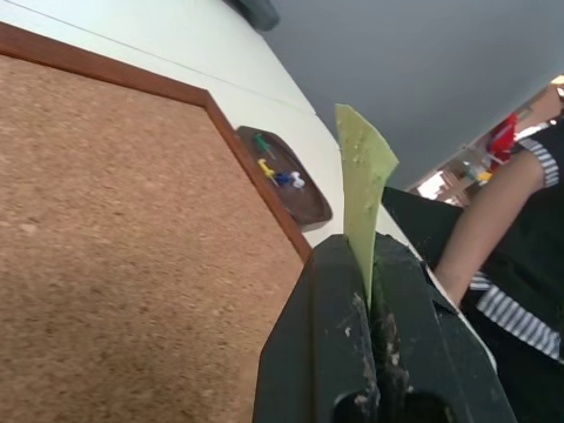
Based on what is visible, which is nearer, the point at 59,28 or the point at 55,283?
the point at 55,283

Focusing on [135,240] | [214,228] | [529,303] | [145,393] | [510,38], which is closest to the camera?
[145,393]

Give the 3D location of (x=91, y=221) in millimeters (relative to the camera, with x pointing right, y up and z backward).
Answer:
(-66, -4, -164)

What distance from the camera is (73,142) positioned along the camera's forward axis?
0.601 feet

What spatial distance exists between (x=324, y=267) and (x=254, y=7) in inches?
24.77

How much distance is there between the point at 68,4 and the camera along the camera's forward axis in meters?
0.28

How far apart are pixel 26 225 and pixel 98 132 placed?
0.07m

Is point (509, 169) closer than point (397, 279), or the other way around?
point (397, 279)

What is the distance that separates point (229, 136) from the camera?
11.96 inches

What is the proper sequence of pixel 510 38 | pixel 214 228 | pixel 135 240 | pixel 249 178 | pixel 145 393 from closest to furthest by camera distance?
pixel 145 393 < pixel 135 240 < pixel 214 228 < pixel 249 178 < pixel 510 38

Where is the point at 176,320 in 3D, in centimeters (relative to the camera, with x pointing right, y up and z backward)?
(-3.7, -3.9, -16.6)

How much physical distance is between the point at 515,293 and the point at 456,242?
0.399 feet

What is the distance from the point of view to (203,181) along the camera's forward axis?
24.5 cm

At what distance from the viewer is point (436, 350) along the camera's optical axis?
6.0 cm

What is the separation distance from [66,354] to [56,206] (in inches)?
2.08

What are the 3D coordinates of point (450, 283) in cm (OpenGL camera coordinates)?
(27.2, -11.7, -72.2)

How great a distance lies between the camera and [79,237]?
15.6 cm

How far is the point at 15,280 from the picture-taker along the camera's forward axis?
129 mm

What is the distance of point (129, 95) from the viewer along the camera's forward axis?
0.791 ft

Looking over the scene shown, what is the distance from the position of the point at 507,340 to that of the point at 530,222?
7.80 inches

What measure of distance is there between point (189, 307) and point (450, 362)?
0.429 ft

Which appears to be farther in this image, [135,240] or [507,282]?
[507,282]

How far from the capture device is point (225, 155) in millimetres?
285
